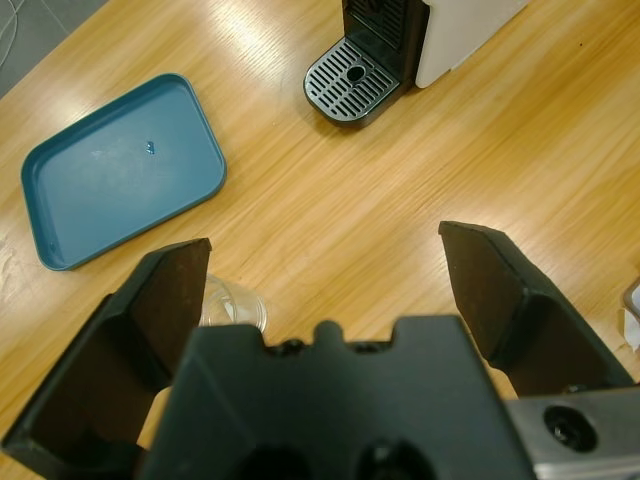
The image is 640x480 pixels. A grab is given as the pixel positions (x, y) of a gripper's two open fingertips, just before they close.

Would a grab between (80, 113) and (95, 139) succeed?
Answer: Yes

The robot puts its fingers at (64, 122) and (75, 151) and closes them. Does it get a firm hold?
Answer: Yes

